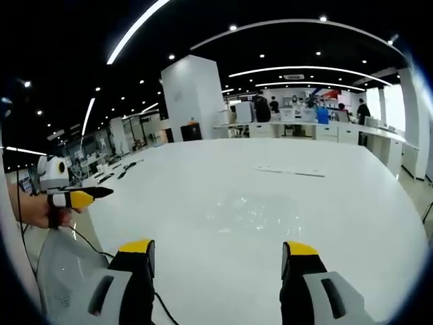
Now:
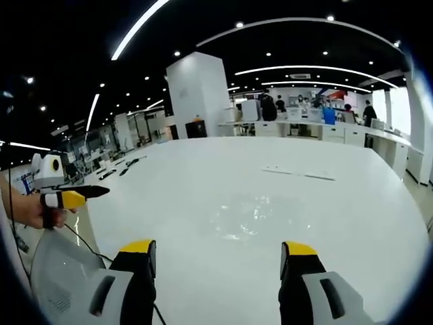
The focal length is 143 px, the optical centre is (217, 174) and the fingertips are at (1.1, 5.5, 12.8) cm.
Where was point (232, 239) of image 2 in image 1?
[228, 237]
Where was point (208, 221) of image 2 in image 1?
[205, 220]
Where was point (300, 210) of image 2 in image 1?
[293, 208]
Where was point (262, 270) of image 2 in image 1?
[258, 265]
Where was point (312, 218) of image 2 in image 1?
[305, 215]
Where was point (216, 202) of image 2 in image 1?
[212, 203]
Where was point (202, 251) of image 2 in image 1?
[201, 248]
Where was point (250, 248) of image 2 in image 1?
[247, 246]
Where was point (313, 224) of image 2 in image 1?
[306, 221]
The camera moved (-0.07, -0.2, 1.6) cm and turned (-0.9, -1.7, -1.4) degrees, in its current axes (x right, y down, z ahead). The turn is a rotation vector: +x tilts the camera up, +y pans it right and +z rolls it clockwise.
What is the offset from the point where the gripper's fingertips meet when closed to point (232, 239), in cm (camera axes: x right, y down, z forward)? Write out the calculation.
Same point in image 1: (228, 237)
Lens distortion: small
Without the rotation = (228, 237) rotated by (0.9, 1.7, 1.4) degrees = (231, 235)
Parallax in y = 235 − 239 = -4 px, too small to triangulate
Depth by eye ≈ 26.5 cm
Right of the camera ≈ 3.0 cm
Down from the camera ≈ 13.0 cm
Offset = (right, down, depth) − fingertips = (3.0, 13.0, 26.5) − (1.1, 5.5, 12.8) = (1.9, 7.5, 13.7) cm
Between the fingers? no
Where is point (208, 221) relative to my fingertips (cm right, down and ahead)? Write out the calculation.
Same point in image 1: (205, 220)
Lens distortion: small
Without the rotation = (205, 220) rotated by (0.9, 1.7, 1.4) degrees = (208, 217)
Parallax in y = 217 − 221 = -4 px, too small to triangulate
Depth by eye ≈ 32.6 cm
Right of the camera ≈ -2.0 cm
Down from the camera ≈ 11.1 cm
Offset = (right, down, depth) − fingertips = (-2.0, 11.1, 32.6) − (1.1, 5.5, 12.8) = (-3.1, 5.6, 19.8) cm
Between the fingers? no
